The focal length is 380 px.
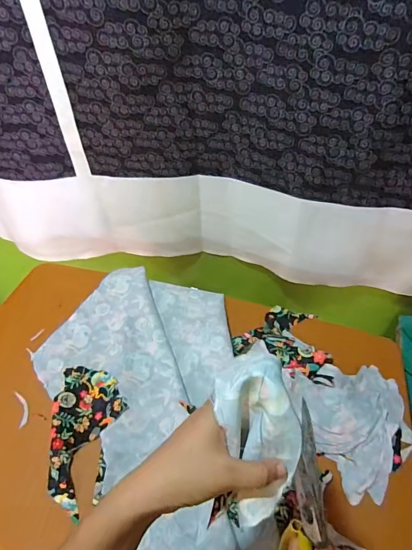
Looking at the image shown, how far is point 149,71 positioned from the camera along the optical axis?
1.970ft

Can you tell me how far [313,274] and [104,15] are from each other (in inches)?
24.02

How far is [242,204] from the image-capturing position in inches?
31.02

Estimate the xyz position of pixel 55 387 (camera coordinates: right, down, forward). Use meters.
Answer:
(-0.247, 0.184, 0.630)

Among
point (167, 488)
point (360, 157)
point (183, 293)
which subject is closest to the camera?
point (167, 488)

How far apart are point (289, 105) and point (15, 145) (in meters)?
0.493

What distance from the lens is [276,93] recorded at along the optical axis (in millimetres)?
596

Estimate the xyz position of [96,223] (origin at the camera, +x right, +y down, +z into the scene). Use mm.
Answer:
(-254, -119, 887)

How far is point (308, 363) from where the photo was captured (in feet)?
2.106

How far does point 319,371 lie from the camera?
63.9 cm

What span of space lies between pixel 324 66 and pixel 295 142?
12.5 centimetres

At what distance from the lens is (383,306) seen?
944 mm

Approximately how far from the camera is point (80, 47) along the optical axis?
0.582 m

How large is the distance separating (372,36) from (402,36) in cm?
3.6

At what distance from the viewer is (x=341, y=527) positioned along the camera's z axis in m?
0.521

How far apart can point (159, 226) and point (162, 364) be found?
1.127ft

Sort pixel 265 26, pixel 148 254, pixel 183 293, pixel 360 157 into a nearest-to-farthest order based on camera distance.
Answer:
pixel 265 26
pixel 360 157
pixel 183 293
pixel 148 254

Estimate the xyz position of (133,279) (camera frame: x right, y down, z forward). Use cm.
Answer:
(-14.4, 0.8, 76.6)

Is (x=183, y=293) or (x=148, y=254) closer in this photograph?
(x=183, y=293)

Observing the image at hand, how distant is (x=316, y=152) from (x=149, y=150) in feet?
0.988

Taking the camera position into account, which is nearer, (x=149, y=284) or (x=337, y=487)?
(x=337, y=487)

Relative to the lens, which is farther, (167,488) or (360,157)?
(360,157)

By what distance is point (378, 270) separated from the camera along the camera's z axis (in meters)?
0.812
